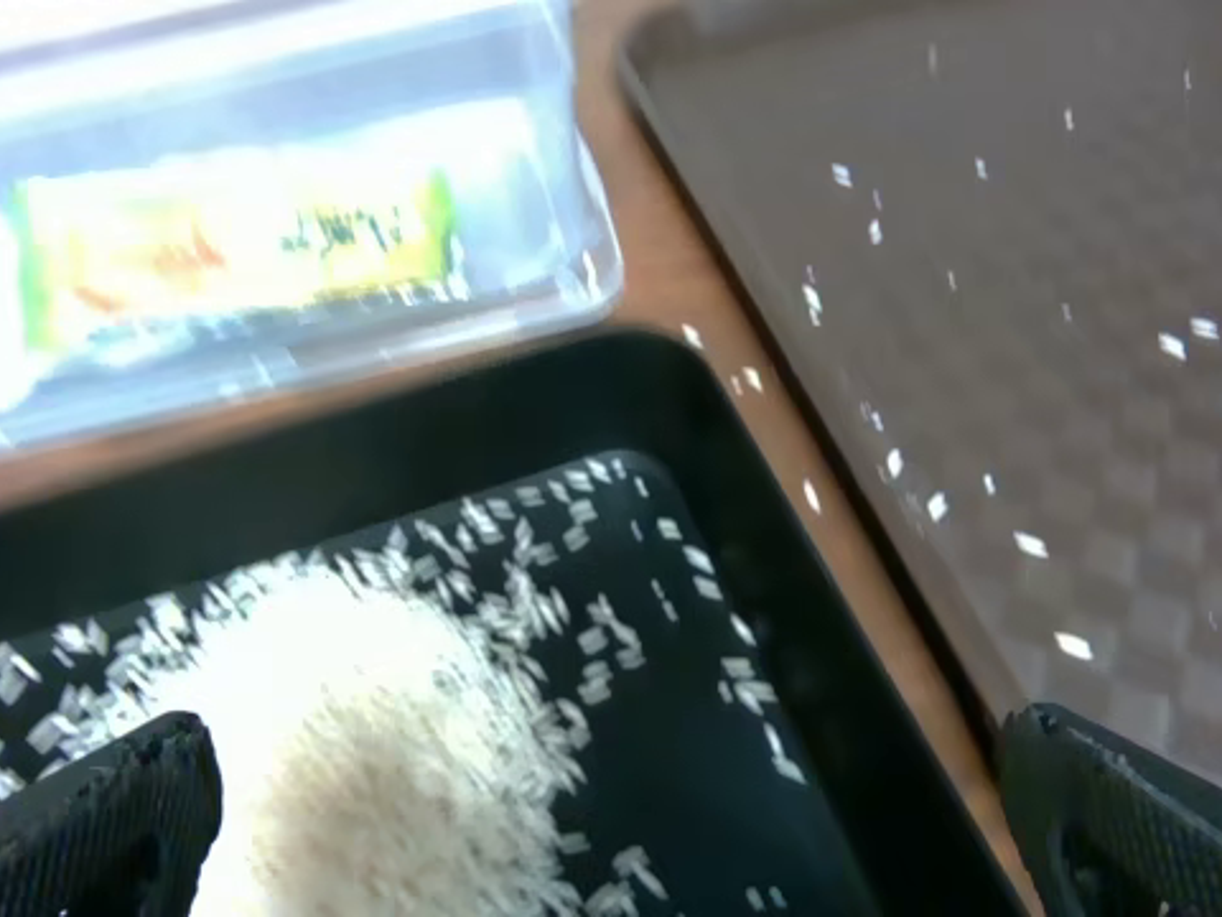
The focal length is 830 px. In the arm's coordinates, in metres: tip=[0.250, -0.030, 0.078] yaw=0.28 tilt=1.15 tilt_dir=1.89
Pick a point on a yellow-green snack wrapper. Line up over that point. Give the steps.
Yellow-green snack wrapper: pixel (245, 233)
Where the gripper would land: (636, 910)
Offset right in the picture: about -0.117 m
Offset up in the picture: about 0.184 m
Picture right, in the arm's axes = (cos(yaw), sin(yaw)) = (cos(0.28), sin(0.28)) = (0.961, 0.276)
Picture up, in the arm's axes = (-sin(yaw), cos(yaw)) = (-0.276, 0.961)
Move = offset right * picture right + offset up * picture up = -0.117 * (0.961, 0.276) + 0.184 * (-0.276, 0.961) = (-0.163, 0.145) m
Target = tip + move = (0.250, -0.030) + (-0.163, 0.145) = (0.087, 0.115) m
Distance to move = sqrt((-0.163)^2 + 0.145^2) = 0.218 m
Lined up already (within 0.02 m)? 0.218 >= 0.02, so no
